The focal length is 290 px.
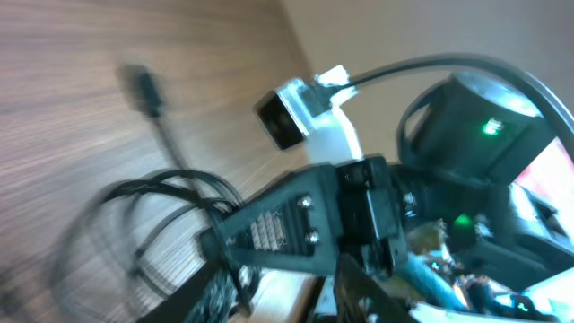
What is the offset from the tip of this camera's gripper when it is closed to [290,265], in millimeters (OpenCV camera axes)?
(2, 24, 69)

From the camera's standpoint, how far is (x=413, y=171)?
0.211 m

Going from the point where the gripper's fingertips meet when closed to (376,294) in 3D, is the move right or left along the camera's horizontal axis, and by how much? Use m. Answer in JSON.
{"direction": "right", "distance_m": 0.021}

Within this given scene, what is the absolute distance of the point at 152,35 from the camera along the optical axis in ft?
1.219

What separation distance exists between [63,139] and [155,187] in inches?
3.72

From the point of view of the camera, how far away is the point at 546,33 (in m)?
0.611

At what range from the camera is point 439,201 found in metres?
0.213

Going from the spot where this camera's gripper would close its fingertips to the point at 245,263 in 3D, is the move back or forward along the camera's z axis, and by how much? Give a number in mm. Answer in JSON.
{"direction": "forward", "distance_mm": 64}

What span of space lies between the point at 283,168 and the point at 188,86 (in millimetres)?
225

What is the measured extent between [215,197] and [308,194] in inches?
9.40

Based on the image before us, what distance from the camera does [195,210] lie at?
13.70 inches

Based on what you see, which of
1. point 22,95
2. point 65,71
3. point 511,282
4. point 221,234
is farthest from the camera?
point 65,71

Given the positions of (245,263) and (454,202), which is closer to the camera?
(245,263)

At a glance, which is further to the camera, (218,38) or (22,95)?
(218,38)

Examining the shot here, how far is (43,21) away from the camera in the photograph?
268 millimetres

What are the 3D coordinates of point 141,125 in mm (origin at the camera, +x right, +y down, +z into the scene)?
(-162, -41, 321)

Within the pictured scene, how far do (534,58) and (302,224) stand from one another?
0.756m

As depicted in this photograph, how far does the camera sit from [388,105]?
2.597 ft

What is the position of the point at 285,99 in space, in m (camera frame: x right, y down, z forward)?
(-0.001, -0.042, 0.195)

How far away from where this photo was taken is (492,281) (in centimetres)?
21.6

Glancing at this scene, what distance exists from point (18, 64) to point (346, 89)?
27.2 cm

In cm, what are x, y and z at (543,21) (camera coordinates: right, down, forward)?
(53.9, -29.7, 60.6)

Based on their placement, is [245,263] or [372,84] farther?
[372,84]

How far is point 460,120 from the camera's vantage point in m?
0.183

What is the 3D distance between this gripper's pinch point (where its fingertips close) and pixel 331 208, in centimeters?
8.1

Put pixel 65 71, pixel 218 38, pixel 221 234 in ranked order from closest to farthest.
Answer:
pixel 221 234 → pixel 65 71 → pixel 218 38

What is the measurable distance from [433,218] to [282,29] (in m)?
0.649
